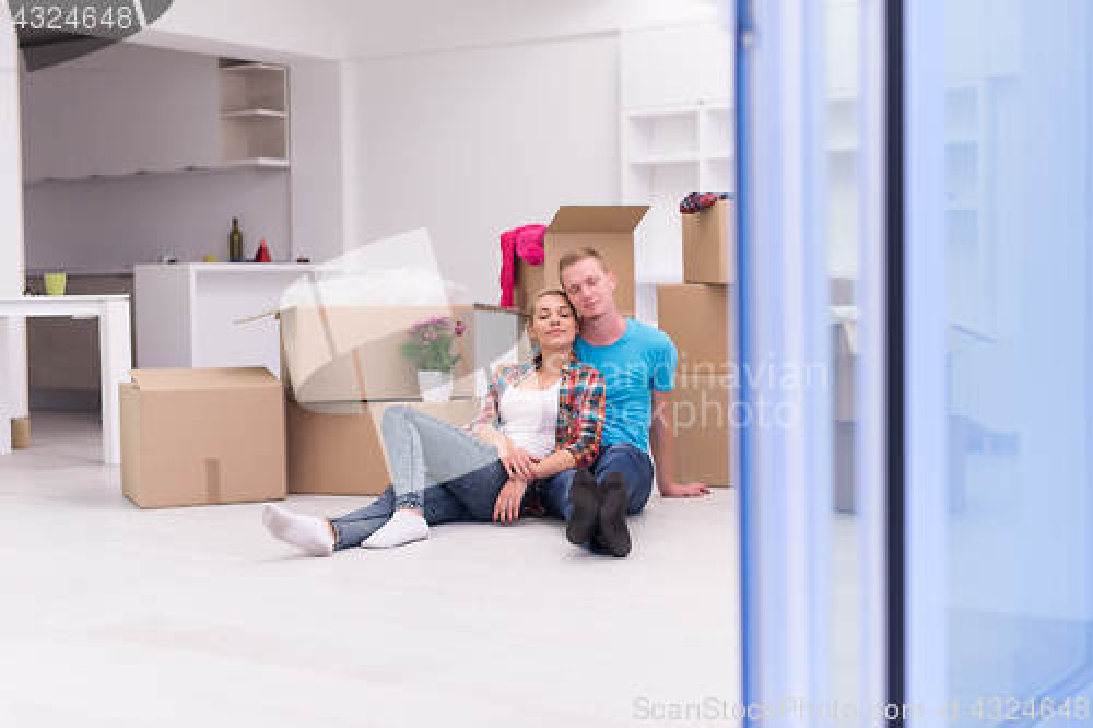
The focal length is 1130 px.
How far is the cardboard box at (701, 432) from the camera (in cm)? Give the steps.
Edge pixels: (705, 363), (706, 485)
Actual size ≈ 38.3 cm
Apparent size = √((706 - 705)² + (485 - 363)²) = 122 px
Distance from the camera = focal length · actual size / apparent size = 1130 · 38.3 / 122 = 354.7 cm
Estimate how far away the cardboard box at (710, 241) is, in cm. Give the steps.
Edge pixels: (719, 199), (719, 284)
Actual size ≈ 26.8 cm
Apparent size = 284 - 199 = 85 px
Distance from the camera = focal length · actual size / apparent size = 1130 · 26.8 / 85 = 356.3 cm
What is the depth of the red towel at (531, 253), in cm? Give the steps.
Edge pixels: (521, 226), (513, 306)
Actual size ≈ 26.2 cm
Apparent size = √((521 - 513)² + (306 - 226)²) = 80 px
Distance from the camera = focal length · actual size / apparent size = 1130 · 26.2 / 80 = 370.1 cm
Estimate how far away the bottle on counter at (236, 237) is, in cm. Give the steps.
Edge pixels: (235, 217), (236, 261)
Actual size ≈ 26.4 cm
Apparent size = √((236 - 235)² + (261 - 217)²) = 44 px
Distance from the camera = focal length · actual size / apparent size = 1130 · 26.4 / 44 = 678.0 cm
